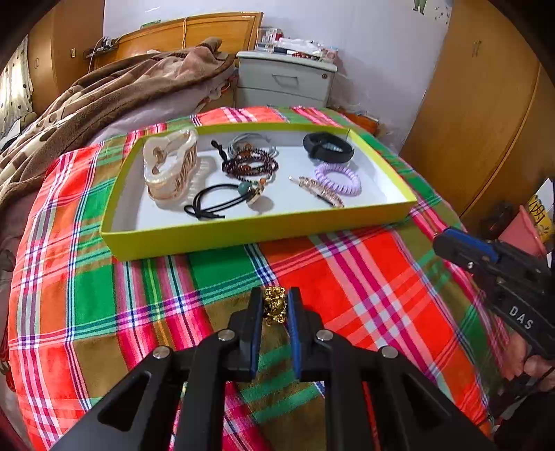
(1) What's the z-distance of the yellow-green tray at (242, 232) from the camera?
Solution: I'd say 14.5 centimetres.
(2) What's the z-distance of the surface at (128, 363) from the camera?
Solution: I'd say 9.4 centimetres.
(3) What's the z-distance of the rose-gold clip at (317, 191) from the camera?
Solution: I'd say 20.2 centimetres.
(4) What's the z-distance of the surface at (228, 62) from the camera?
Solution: I'd say 62.0 centimetres.
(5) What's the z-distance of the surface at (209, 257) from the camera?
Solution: I'd say 15.1 centimetres.
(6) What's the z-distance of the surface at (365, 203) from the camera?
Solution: I'd say 20.9 centimetres.
